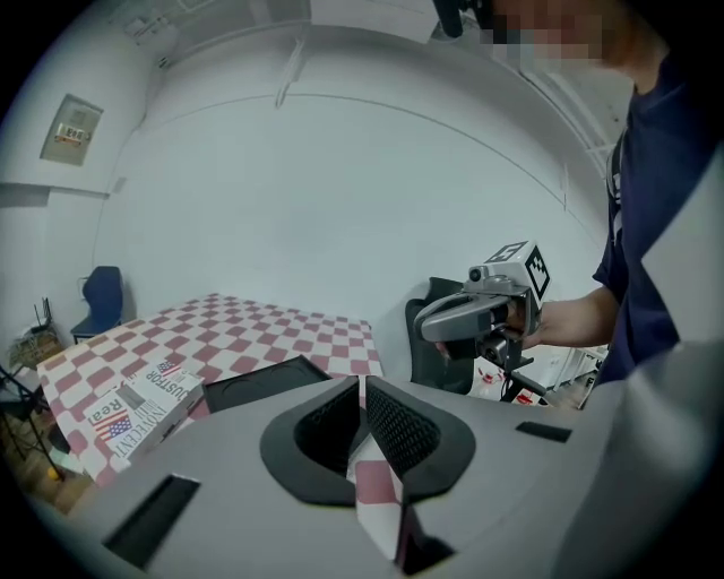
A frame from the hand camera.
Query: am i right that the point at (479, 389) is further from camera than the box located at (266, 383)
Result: yes
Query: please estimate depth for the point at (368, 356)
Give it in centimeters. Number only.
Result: 61.7
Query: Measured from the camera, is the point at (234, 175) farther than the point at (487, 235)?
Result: no
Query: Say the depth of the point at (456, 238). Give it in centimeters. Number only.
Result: 94.9
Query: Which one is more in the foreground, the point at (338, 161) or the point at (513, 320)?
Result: point at (513, 320)
